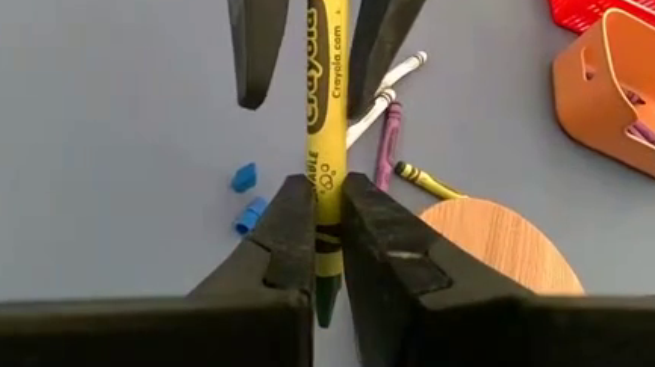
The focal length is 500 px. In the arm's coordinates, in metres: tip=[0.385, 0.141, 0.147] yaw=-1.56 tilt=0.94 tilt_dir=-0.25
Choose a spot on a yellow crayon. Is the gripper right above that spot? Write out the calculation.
Yellow crayon: at (324, 50)
Going straight down, the gripper lands at: (191, 313)
Offset right in the image ≈ -0.010 m, ignoring height (the point only appears right of the landing spot because of the viewpoint)
Offset up in the image ≈ 0.023 m
Image right, in the arm's axes = (cos(yaw), sin(yaw)) = (cos(-1.56), sin(-1.56)) = (0.011, -1.000)
Image up, in the arm's axes = (-sin(yaw), cos(yaw)) = (1.000, 0.011)
Move = offset right × image right + offset up × image up = -0.010 × (0.011, -1.000) + 0.023 × (1.000, 0.011) = (0.023, 0.010) m
Goal = tip + move = (0.385, 0.141) + (0.023, 0.010) = (0.408, 0.151) m
Distance to move = √(0.023² + 0.010²) = 0.025 m
Lined up (within 0.02 m)? 0.025 ≥ 0.02, so no
